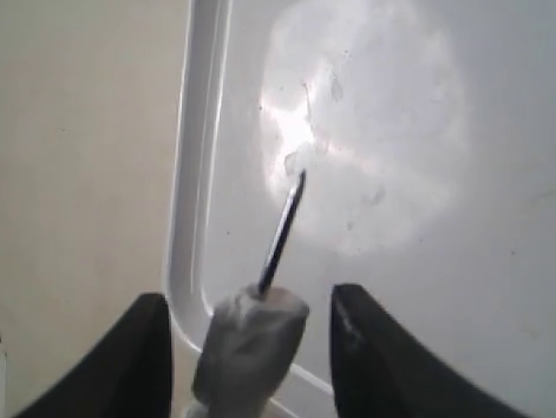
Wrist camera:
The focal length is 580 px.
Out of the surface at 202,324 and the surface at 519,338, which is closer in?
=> surface at 519,338
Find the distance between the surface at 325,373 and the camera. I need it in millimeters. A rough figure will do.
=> 218
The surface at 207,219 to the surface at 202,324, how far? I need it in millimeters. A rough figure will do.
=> 48
